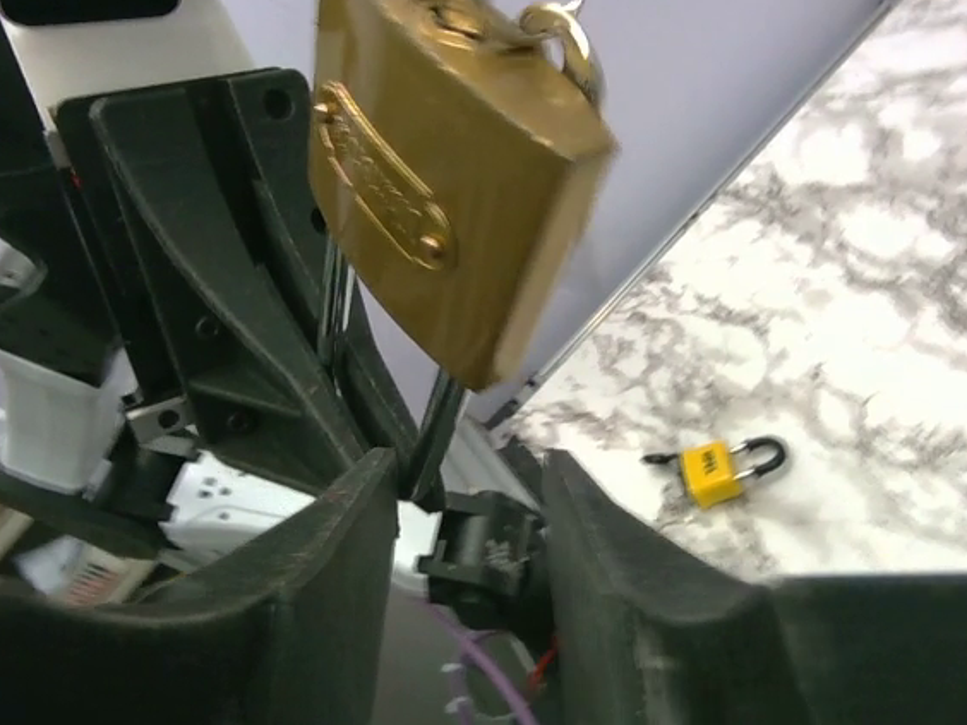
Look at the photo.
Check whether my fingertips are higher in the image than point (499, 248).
No.
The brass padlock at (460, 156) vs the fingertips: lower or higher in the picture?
Higher.
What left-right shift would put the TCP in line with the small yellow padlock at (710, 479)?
16.8 cm right.
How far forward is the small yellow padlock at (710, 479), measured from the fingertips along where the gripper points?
Approximately 18.6 cm.
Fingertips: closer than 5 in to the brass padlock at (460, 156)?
Yes.
